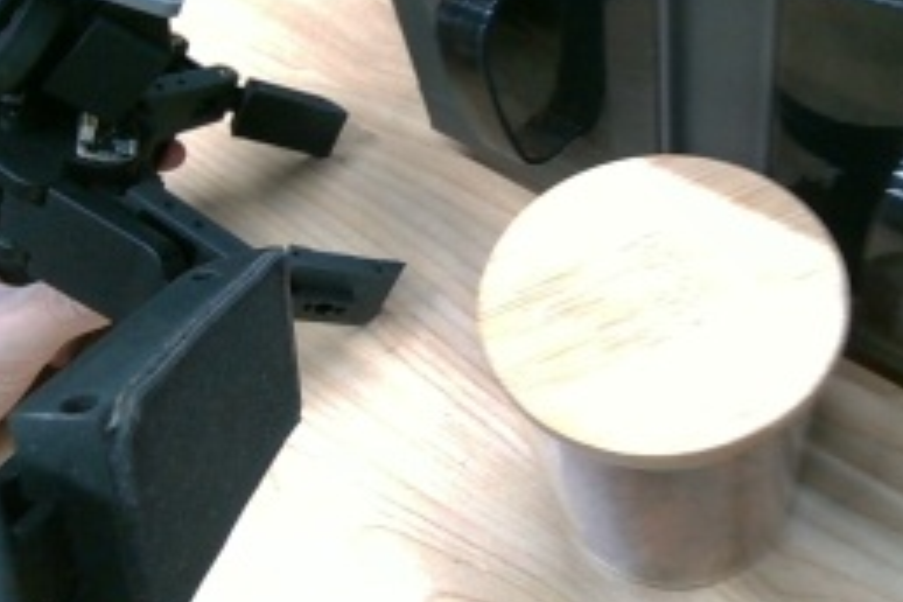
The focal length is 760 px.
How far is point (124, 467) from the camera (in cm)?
6.1
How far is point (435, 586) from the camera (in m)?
0.20
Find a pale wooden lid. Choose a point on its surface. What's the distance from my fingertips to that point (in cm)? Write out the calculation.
Where the fingertips would meet: at (604, 274), depth ≈ 11.2 cm
Pale wooden lid: at (666, 295), depth ≈ 14.0 cm
Forward = object depth − fingertip depth = 14.0 − 11.2 = 2.8 cm
Right of the fingertips ≈ 1.4 cm
Down from the fingertips ≈ 0.6 cm
Distance = √(forward² + right² + down²) = √(2.8² + 1.4² + 0.6²) = 3.2 cm
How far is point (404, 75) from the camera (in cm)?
34.2
